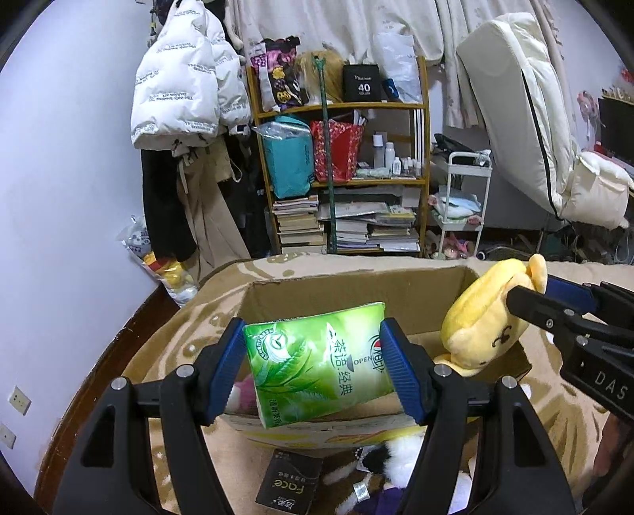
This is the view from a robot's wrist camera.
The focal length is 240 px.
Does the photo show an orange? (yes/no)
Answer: No.
So how far is the green tissue pack at (317, 365) from point (130, 365) in millimetres? No need to be exact.
Answer: 455mm.
Point to an open cardboard box.
Answer: (357, 293)
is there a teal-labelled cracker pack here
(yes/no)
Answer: No.
